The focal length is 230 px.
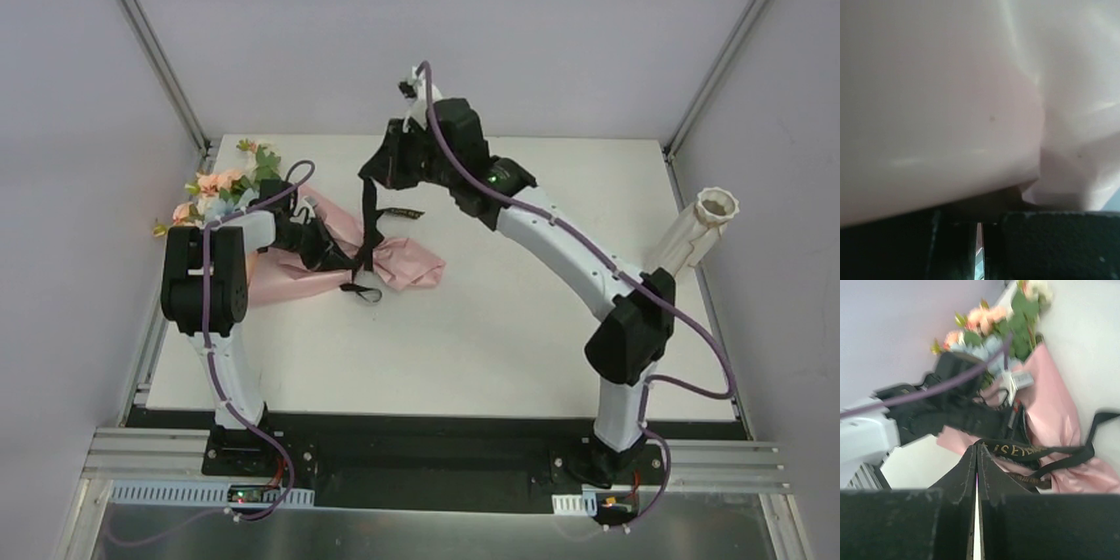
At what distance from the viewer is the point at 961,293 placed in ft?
2.047

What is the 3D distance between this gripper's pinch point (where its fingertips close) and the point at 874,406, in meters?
0.188

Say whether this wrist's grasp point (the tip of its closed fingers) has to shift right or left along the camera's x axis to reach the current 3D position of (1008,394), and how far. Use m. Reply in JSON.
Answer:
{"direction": "right", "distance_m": 0.051}

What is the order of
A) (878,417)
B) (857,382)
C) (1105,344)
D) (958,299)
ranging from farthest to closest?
(958,299)
(857,382)
(1105,344)
(878,417)

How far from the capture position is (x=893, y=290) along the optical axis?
0.513m

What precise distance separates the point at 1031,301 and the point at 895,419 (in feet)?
1.332

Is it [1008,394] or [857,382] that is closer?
[1008,394]

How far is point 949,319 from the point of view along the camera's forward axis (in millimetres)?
643

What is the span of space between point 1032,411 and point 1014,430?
0.142 ft

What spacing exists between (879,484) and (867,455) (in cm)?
43.0

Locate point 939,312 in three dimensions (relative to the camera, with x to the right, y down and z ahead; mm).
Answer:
(-108, -290, 613)

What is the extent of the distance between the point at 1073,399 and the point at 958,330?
410mm

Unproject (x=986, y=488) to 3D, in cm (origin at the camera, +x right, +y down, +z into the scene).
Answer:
(0.2, 2.4, 7.9)

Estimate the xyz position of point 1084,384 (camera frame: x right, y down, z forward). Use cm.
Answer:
(20.4, -7.0, 44.5)

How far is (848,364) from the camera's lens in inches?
20.91

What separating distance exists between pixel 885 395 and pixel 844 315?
0.992ft

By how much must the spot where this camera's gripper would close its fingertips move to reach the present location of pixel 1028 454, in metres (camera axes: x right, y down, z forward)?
(0.080, 0.037, 0.221)

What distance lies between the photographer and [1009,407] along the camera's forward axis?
38.2 centimetres

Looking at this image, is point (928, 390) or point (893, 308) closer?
point (928, 390)

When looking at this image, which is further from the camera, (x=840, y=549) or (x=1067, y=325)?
(x=1067, y=325)

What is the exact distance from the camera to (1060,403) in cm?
40.5

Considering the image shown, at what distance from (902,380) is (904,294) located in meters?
0.219

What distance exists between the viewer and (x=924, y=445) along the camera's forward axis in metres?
0.607

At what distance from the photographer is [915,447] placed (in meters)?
0.620

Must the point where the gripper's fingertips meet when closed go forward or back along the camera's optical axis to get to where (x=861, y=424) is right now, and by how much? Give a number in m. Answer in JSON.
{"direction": "forward", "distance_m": 0.113}

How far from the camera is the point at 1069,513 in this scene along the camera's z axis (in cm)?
3.1

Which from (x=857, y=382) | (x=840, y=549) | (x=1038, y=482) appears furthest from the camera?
(x=857, y=382)
